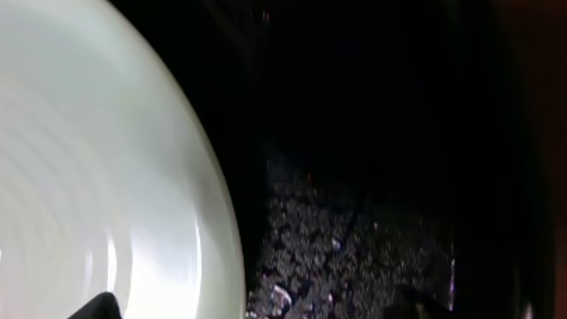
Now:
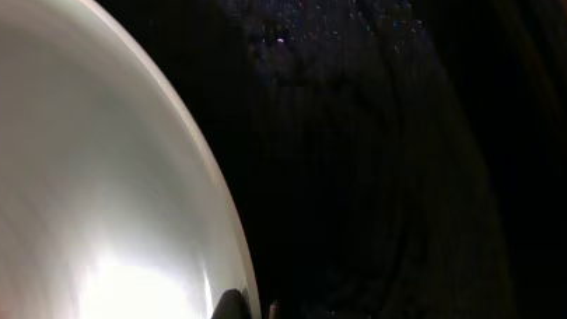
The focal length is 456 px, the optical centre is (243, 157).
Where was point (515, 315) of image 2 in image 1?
[450, 239]
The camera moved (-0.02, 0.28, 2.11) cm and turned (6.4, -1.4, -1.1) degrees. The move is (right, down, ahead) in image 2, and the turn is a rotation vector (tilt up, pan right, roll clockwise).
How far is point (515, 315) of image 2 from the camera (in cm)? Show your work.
In image 1: (450, 239)
Lens distortion: small
With the camera's turn undone = (450, 239) rotated by (-6.4, 1.4, 1.1) degrees = (467, 298)
Shift in x = 467 - 515 = -48 px
Pixels from centre = 467 - 243 = 224 px
Depth = (focal length * move right - pixels from centre * move ahead) / shift = (456 * (-0.02) - 224 * 2.11) / (-48) = (-9.12 - 472.64) / (-48) = -481.76 / (-48) = 10.0 cm
